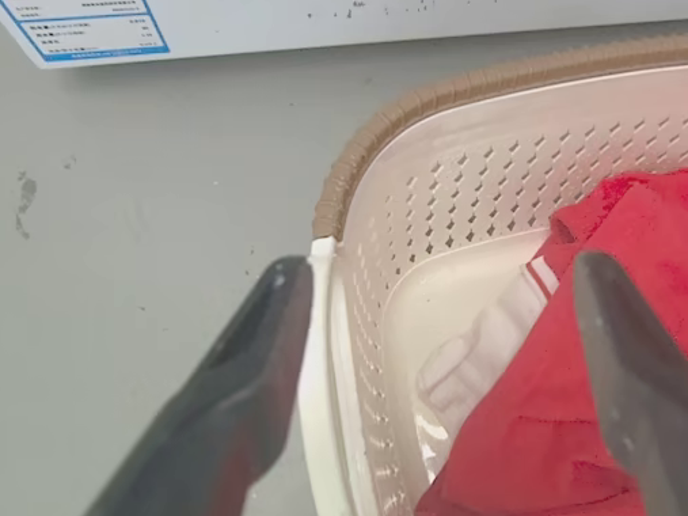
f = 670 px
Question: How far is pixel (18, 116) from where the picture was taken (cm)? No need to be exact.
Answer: Roughly 46 centimeters from the viewpoint.

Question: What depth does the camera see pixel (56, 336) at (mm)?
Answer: The camera is 415 millimeters from pixel (56, 336).

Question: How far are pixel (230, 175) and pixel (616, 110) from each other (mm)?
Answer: My estimate is 242 millimeters.

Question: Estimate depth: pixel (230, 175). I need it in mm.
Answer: The camera is 434 millimeters from pixel (230, 175).

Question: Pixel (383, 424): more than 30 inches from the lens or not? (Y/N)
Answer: N.

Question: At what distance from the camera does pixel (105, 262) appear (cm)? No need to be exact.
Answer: I'd say 43 centimeters.

